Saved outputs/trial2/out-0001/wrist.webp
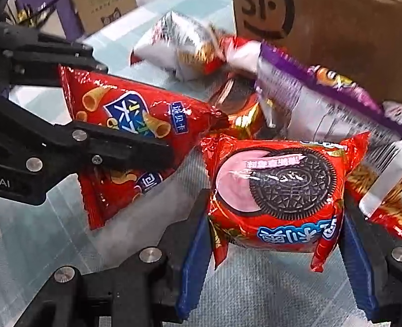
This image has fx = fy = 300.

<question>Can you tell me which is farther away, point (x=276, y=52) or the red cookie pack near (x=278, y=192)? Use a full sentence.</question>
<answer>As for point (x=276, y=52) and the red cookie pack near (x=278, y=192), the farther away is point (x=276, y=52).</answer>
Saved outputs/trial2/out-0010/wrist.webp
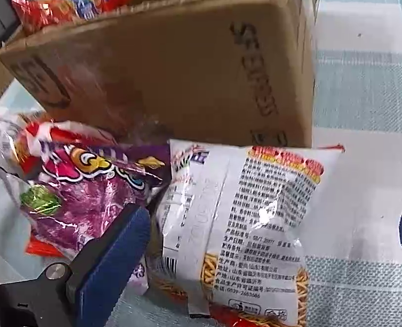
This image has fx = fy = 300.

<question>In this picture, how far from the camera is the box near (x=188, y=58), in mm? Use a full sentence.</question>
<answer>The image puts the box near (x=188, y=58) at a depth of 125 mm.</answer>
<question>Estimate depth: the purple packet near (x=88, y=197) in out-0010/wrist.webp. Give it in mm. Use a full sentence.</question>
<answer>Relative to the camera, the purple packet near (x=88, y=197) in out-0010/wrist.webp sits at a depth of 146 mm.</answer>
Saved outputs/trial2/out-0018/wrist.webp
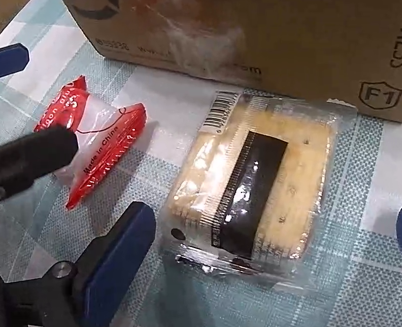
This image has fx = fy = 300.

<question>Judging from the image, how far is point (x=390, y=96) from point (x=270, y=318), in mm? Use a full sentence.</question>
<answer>A string stretched from point (x=390, y=96) to point (x=270, y=318) would measure 108 mm.</answer>
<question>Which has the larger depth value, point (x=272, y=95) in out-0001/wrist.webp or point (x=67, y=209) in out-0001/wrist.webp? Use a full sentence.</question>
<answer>Seen from the camera, of point (x=272, y=95) in out-0001/wrist.webp and point (x=67, y=209) in out-0001/wrist.webp the further one is point (x=67, y=209) in out-0001/wrist.webp.</answer>
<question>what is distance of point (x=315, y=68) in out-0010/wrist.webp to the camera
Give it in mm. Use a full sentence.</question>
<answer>From the lens, point (x=315, y=68) in out-0010/wrist.webp is about 203 mm away.</answer>
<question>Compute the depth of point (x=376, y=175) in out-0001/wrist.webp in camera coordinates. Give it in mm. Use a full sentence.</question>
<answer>Along the camera's viewing axis, point (x=376, y=175) in out-0001/wrist.webp is 144 mm out.</answer>
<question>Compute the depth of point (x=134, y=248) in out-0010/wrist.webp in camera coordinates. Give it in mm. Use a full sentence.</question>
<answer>The distance between the lens and point (x=134, y=248) in out-0010/wrist.webp is 106 mm.</answer>
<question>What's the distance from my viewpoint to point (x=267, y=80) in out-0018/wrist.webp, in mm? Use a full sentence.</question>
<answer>The camera is separated from point (x=267, y=80) in out-0018/wrist.webp by 141 mm.</answer>
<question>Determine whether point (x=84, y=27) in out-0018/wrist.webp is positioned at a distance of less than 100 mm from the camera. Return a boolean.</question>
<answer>False</answer>
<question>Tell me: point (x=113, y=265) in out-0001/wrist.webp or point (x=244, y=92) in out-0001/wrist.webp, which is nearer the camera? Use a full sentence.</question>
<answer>Measured from the camera, the closer of point (x=113, y=265) in out-0001/wrist.webp and point (x=244, y=92) in out-0001/wrist.webp is point (x=113, y=265) in out-0001/wrist.webp.</answer>
